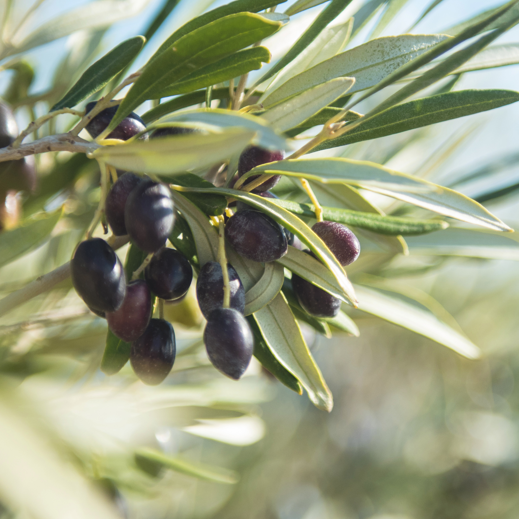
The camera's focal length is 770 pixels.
How long is the ripe olive at pixel (98, 275) in reality?
A) 3.5 centimeters B) 1.7 centimeters
B
Hey, how wide's the ripe olive at pixel (98, 275)? Answer in centimetres.
1.2 centimeters
Planning a pinch grasp: is the olive leaf at pixel (293, 350) narrower than the 2 centimeters finger gap?
A) No B) Yes
B
In person, which is bigger, the green leaf at pixel (385, 185) or the purple olive at pixel (228, 342)?
A) the green leaf B) the purple olive
A
How wide is the purple olive at pixel (228, 342), so I know how far to open the claw? Answer in centimetres.
1.2 centimeters
depth from camera for the green leaf at pixel (385, 185)
A) 7.9 centimeters B) 25.5 centimeters C) 17.2 centimeters D) 11.7 centimeters
C
